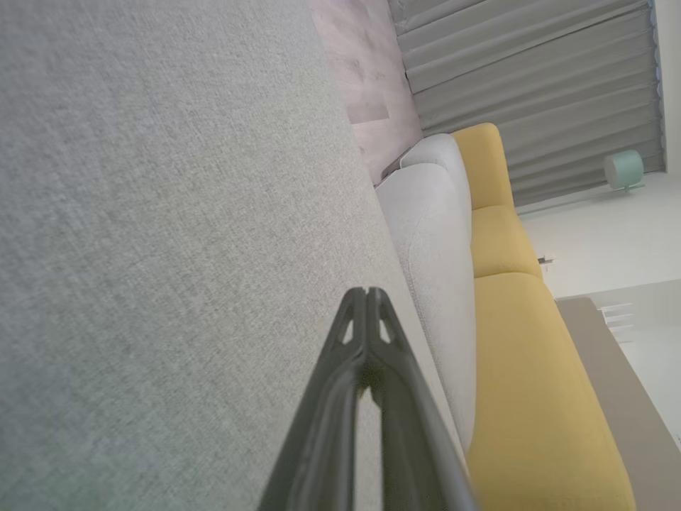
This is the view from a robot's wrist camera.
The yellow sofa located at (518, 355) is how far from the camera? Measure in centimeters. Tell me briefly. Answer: 109.6 centimetres.
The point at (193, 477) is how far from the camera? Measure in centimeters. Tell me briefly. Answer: 12.4 centimetres.
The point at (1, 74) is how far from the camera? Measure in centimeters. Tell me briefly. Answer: 10.1 centimetres.
